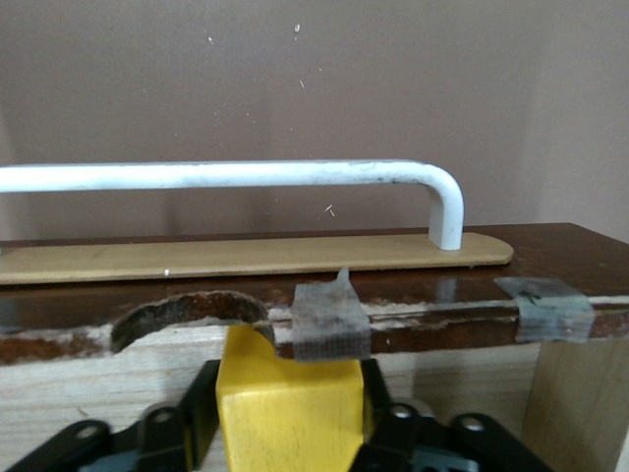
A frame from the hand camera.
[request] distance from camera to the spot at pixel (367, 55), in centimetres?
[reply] The camera is 24 centimetres from the spot at pixel (367, 55).
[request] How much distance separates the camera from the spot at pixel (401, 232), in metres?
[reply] Estimated at 0.14 metres.
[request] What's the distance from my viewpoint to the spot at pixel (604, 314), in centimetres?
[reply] It's about 10 centimetres away.
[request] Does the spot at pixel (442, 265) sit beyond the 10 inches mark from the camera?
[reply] No
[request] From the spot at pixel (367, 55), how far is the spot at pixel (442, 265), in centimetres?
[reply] ~18 centimetres
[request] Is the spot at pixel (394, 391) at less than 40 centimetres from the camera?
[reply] Yes
